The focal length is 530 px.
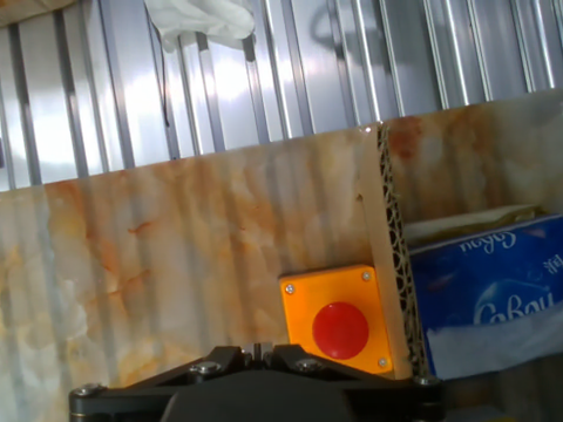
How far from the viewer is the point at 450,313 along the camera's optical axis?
384 millimetres

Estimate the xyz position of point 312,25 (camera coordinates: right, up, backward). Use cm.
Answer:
(2.8, 16.6, -47.4)

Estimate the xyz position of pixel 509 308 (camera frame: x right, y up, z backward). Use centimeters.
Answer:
(16.1, -6.9, -38.2)

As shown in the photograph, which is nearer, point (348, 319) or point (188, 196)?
point (348, 319)

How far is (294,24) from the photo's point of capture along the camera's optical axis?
47.3cm

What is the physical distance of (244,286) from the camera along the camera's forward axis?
0.458 metres

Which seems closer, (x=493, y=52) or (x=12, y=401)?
(x=12, y=401)

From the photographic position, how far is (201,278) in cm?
45.6

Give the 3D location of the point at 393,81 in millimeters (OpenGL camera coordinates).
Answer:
(100, 116, -477)

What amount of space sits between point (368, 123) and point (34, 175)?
0.966 feet

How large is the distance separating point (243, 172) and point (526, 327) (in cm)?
25.0

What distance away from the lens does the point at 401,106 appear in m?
0.476

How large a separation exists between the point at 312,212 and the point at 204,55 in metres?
0.168

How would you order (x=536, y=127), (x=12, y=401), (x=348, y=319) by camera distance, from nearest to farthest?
(x=348, y=319) < (x=12, y=401) < (x=536, y=127)

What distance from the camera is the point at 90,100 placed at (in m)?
0.458

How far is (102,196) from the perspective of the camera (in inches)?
17.84

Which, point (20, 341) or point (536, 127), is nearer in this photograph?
point (20, 341)

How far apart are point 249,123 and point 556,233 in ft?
0.852

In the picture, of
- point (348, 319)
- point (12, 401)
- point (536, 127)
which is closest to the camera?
point (348, 319)

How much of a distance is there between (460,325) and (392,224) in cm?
23.3

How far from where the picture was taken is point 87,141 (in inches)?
17.95

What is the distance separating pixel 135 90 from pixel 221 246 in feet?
0.511

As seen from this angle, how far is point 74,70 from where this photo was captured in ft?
1.503
